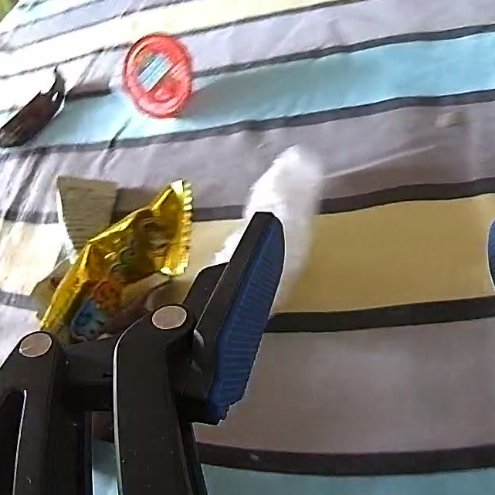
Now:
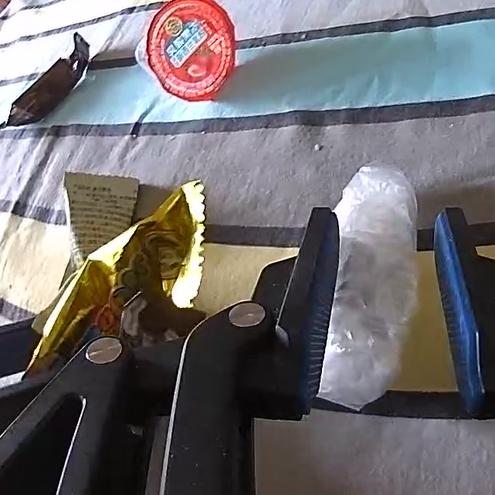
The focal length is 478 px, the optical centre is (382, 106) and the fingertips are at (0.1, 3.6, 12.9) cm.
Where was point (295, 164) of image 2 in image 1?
[243, 159]
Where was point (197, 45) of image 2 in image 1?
[163, 74]
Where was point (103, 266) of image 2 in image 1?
[102, 247]
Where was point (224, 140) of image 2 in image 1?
[187, 146]
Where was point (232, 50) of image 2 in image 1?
[191, 78]
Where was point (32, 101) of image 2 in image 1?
[18, 126]
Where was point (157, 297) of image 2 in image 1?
[149, 270]
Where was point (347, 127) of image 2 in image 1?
[284, 129]
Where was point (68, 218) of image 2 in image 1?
[59, 215]
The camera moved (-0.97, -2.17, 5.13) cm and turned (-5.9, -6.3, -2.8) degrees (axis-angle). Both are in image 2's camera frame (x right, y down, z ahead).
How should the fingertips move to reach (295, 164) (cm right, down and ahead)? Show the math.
Same point in image 1: (243, 159)
Lens distortion: small
Without the rotation = (243, 159) rotated by (5.9, 6.3, 2.8) degrees = (298, 103)
Disparity in y = 103 - 164 = -61 px
Pixels from centre = 103 - 106 = -3 px
Depth = (focal length × move down - pixels from centre × move ahead) / disparity = (478 × (-2.17) - (-3) × 5.13) / (-61) = (-1037.26 - (-15.39)) / (-61) = -1021.87 / (-61) = 16.8 cm
Right of the camera = (x - centre x) × depth / focal length = (295 - 382) × 16.8 / 478 = -3.1 cm
Down from the camera = (y - centre y) × depth / focal length = (164 - 106) × 16.8 / 478 = 2.0 cm
Offset = (right, down, depth) - fingertips = (-3.1, 2.0, 16.8) - (0.1, 3.6, 12.9) = (-3.2, -1.6, 3.9) cm
Would closing now pinch that exact spot? no
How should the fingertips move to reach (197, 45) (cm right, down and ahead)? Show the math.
Same point in image 1: (163, 74)
Lens distortion: large, but it has little effect on this depth
Without the rotation = (163, 74) rotated by (5.9, 6.3, 2.8) degrees = (224, 17)
Disparity in y = 17 - 45 = -28 px
Pixels from centre = 17 - 106 = -89 px
Depth = (focal length × move down - pixels from centre × move ahead) / disparity = (478 × (-2.17) - (-89) × 5.13) / (-28) = (-1037.26 - (-456.57)) / (-28) = -580.69 / (-28) = 20.7 cm
Right of the camera ≈ -8.5 cm
Down from the camera ≈ -2.8 cm
Offset = (right, down, depth) - fingertips = (-8.5, -2.8, 20.7) - (0.1, 3.6, 12.9) = (-8.6, -6.4, 7.8) cm
Would closing now pinch that exact spot? no
